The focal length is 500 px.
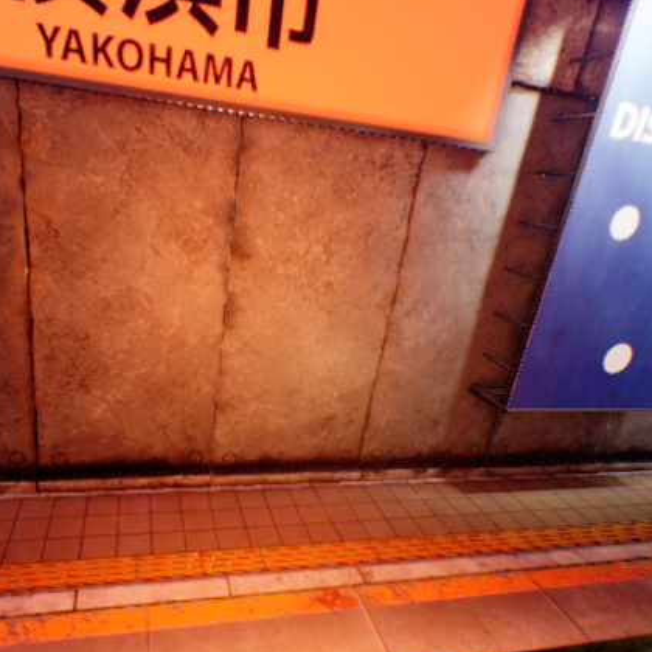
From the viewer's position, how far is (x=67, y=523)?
476 cm

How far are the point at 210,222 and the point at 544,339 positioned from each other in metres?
4.07

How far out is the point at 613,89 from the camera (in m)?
5.53

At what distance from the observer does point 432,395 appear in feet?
22.3

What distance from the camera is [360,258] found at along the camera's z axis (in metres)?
5.84

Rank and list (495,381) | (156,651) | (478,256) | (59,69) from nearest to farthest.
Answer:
1. (156,651)
2. (59,69)
3. (478,256)
4. (495,381)

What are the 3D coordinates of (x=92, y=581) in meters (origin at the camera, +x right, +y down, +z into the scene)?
(-2.15, 2.35, 4.12)

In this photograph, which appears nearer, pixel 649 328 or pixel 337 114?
pixel 337 114

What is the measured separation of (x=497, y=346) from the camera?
22.7 ft

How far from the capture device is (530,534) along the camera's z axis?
616cm

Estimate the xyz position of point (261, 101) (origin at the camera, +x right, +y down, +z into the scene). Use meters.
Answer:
(-0.64, -2.09, 4.86)

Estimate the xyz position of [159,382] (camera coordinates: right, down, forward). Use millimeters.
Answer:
(-1915, 653, 5422)

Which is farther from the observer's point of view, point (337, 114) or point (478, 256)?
point (478, 256)

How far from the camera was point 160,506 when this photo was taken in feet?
17.5

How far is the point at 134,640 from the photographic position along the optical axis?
3.68 meters

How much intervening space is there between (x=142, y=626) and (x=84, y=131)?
443 cm

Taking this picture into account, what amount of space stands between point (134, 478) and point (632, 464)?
7.59 metres

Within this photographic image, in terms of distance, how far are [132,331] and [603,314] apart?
5462 millimetres

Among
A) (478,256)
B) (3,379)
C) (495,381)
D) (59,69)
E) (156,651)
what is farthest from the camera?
(495,381)

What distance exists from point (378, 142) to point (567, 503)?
211 inches

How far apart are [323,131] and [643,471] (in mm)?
7361

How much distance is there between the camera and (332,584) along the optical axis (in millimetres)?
4728

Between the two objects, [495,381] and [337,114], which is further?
[495,381]
